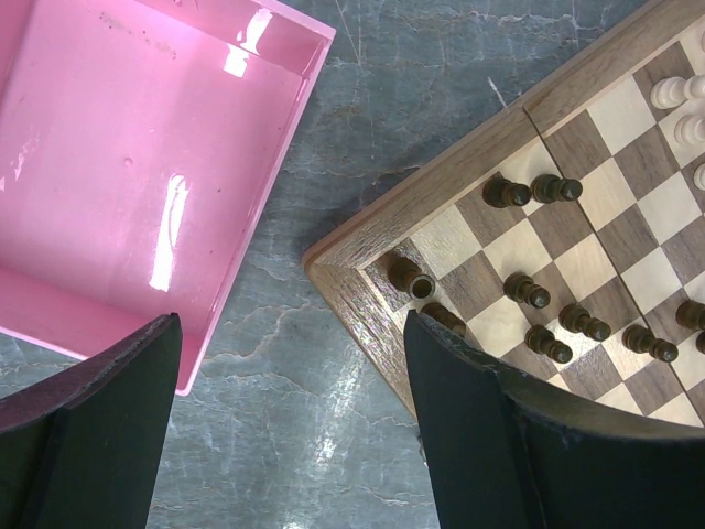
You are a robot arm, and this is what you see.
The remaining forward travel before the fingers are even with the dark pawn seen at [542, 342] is 5.3 centimeters.
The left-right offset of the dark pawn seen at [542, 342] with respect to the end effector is 13.7 centimeters to the right.
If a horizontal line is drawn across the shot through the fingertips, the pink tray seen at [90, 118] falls above it.
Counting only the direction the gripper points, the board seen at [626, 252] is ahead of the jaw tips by 9.5 centimeters.
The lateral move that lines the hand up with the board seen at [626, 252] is 18.9 centimeters to the right.
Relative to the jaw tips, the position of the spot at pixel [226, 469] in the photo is lower.
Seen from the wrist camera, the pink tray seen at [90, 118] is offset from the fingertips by 10.8 centimeters to the left.
